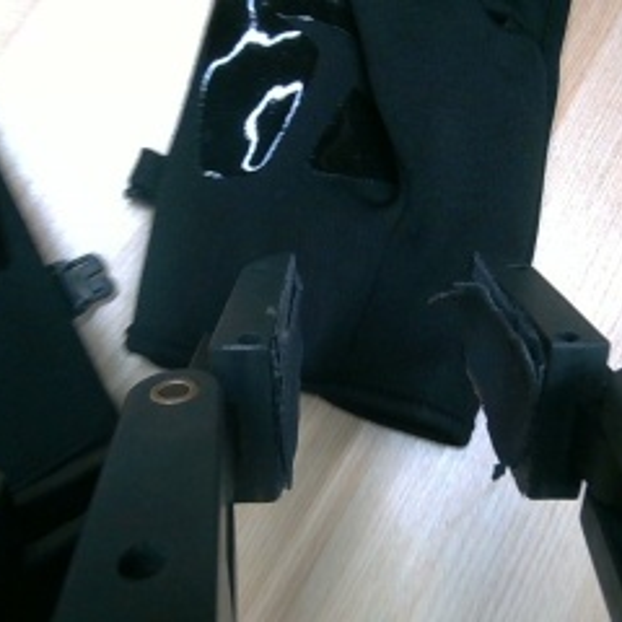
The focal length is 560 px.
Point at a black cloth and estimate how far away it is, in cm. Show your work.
Location: (356, 159)
Edge pixels: (141, 167), (536, 226)
Size in pixels = sqrt((536 - 141)^2 + (226 - 167)^2) = 399 px
Physical size ≈ 10.2 cm
Distance = focal length * physical size / size in pixels = 560 * 10.2 / 399 = 14.3 cm
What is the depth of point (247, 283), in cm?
9.7
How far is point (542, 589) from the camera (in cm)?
13.8
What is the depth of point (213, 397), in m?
0.073
